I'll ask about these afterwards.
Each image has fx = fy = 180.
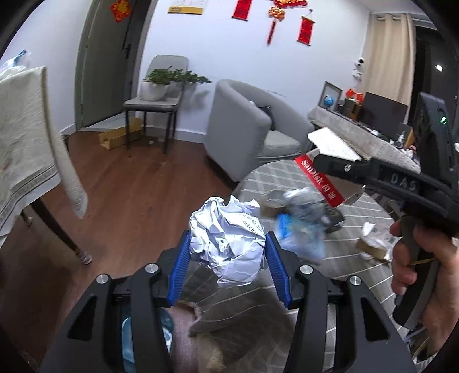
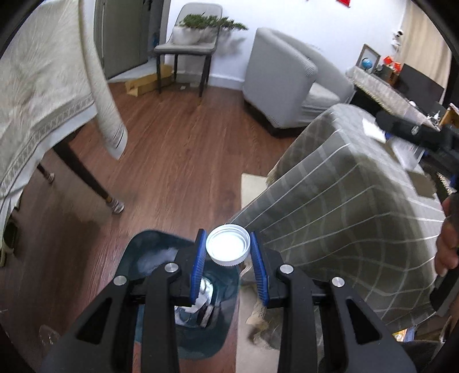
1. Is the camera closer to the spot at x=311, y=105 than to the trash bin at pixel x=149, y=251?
No
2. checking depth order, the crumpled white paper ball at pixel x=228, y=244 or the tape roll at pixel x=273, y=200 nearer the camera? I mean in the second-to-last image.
Looks like the crumpled white paper ball.
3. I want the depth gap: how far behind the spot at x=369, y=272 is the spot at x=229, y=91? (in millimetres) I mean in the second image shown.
It's 1274 mm deeper.
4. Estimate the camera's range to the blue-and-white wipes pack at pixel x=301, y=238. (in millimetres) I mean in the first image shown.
Looks like 198 mm.
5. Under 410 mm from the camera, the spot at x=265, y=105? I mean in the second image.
No
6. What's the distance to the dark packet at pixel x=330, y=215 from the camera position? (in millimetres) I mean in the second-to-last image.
About 251 mm.
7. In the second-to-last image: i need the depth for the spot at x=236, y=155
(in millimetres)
Around 1033 mm.
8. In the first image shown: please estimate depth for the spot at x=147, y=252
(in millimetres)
The spot at x=147, y=252 sits about 674 mm away.
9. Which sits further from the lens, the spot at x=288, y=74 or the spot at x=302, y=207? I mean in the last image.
The spot at x=288, y=74 is the more distant one.
